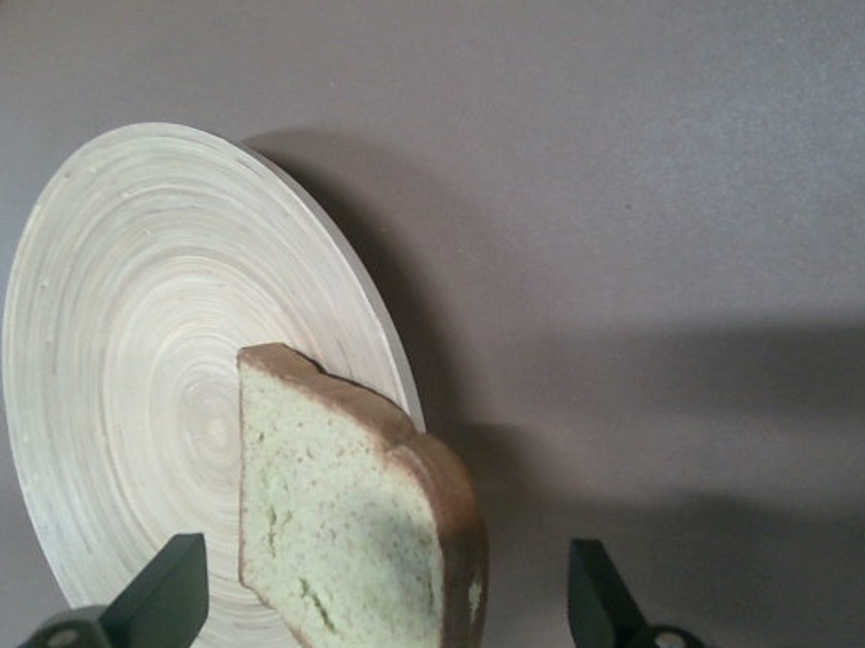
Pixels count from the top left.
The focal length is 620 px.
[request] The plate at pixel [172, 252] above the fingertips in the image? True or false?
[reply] true
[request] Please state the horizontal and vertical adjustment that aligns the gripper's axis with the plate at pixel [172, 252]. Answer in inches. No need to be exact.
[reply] 5 in to the left / 3 in up
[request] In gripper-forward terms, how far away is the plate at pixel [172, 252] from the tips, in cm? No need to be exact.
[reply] 16 cm
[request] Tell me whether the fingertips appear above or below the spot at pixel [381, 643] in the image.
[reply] above
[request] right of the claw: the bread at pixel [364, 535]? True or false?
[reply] false
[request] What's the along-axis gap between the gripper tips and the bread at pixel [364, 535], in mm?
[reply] 47 mm
